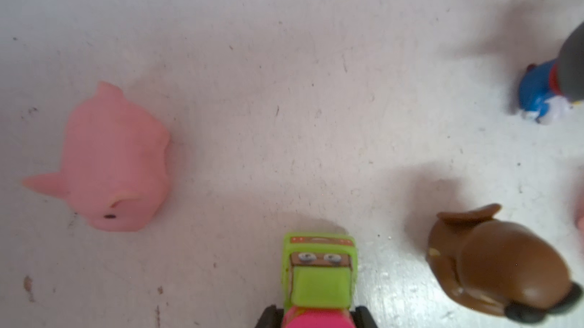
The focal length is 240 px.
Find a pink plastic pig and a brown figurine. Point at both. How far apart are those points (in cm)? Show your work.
Pink plastic pig: pixel (110, 180), depth ≈ 8.1 cm
Brown figurine: pixel (501, 272), depth ≈ 6.9 cm
Difference across the image ≈ 12.4 cm
Depth difference = 8.1 − 6.9 = 1.2 cm
Total distance = √(difference across the image² + depth difference²) = √(12.4² + 1.2²) = 12.5 cm
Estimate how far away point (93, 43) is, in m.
0.102
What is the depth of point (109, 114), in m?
0.081
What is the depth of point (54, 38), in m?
0.102
